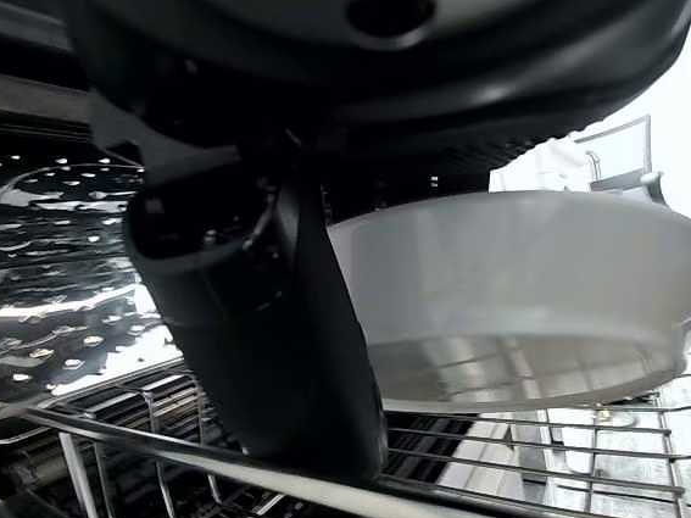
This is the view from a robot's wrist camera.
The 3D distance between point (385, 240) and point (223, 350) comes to 0.051 m.
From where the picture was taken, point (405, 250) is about 0.098 m away.
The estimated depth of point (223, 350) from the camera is 0.064 m.
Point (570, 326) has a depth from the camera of 0.097 m.
